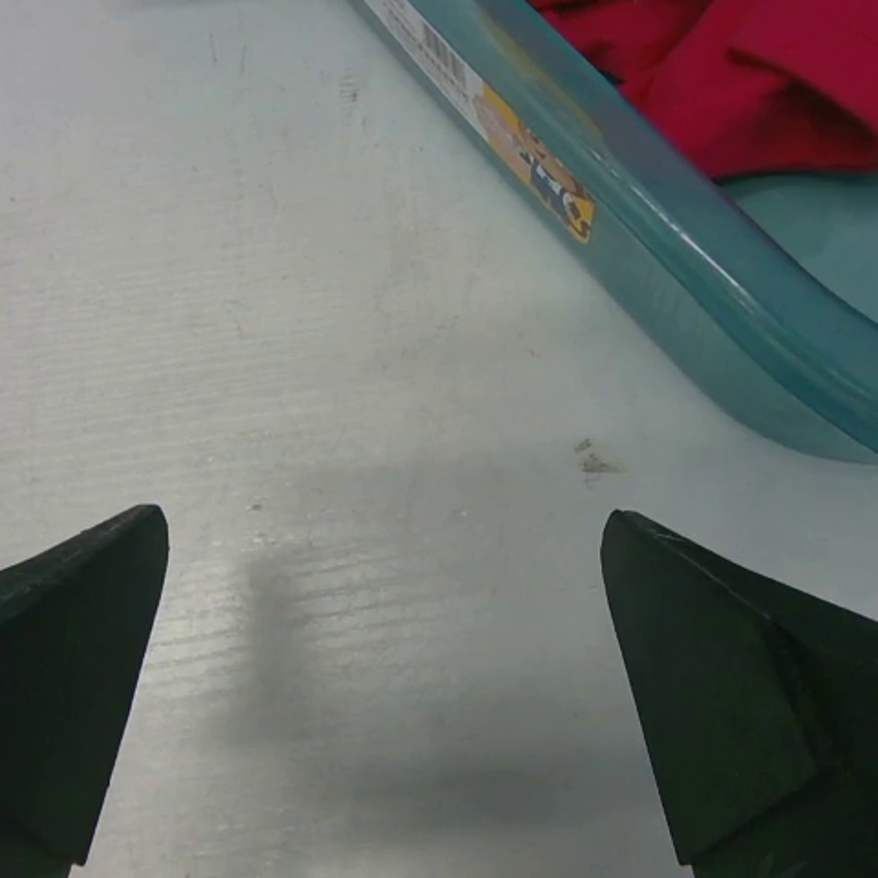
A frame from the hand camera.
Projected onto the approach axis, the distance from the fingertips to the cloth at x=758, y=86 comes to ten centimetres.
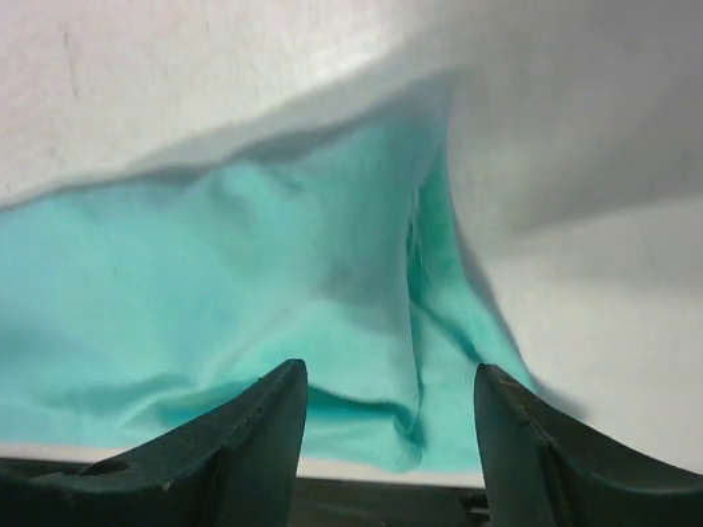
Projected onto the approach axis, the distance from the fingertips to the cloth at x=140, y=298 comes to six centimetres.
